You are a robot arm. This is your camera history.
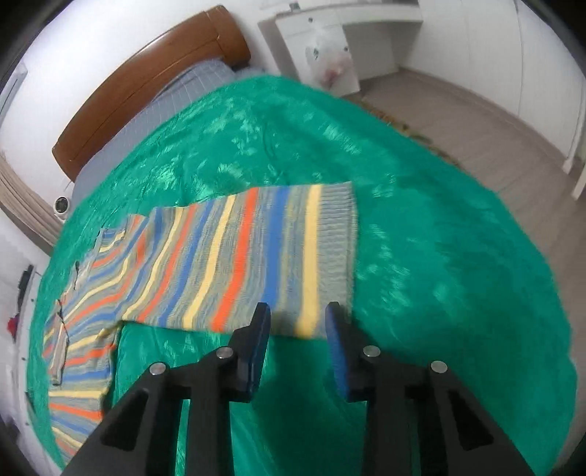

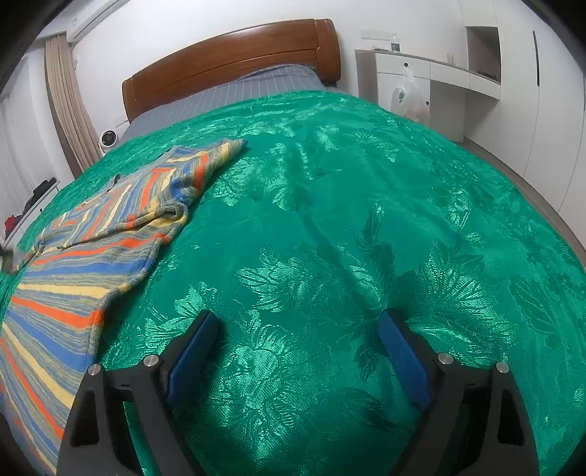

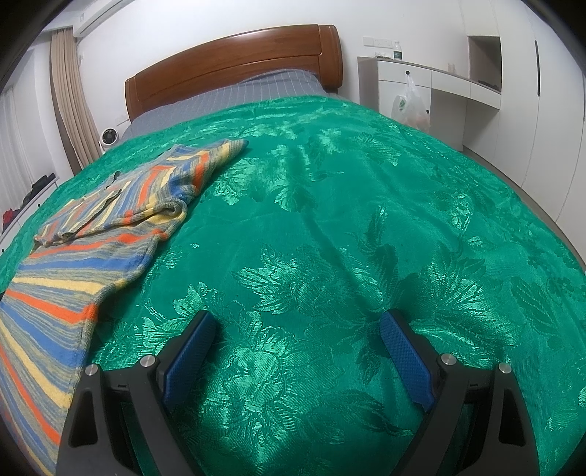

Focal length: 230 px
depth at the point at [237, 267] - 129 millimetres
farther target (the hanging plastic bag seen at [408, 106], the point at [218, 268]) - the hanging plastic bag seen at [408, 106]
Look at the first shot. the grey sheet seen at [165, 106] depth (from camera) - 965 millimetres
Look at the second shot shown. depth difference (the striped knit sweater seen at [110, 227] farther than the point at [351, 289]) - 71 millimetres
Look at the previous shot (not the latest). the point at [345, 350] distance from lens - 93 millimetres
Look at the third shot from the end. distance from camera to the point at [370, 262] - 129 millimetres
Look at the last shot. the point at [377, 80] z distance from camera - 1111 millimetres
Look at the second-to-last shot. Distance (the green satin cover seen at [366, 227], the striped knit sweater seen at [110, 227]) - 248 millimetres
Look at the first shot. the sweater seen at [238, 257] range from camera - 167 millimetres
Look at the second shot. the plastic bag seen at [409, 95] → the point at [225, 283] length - 1615 millimetres
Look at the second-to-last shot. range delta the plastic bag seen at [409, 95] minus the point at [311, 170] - 881 millimetres
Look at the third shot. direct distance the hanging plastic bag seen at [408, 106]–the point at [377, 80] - 266 millimetres
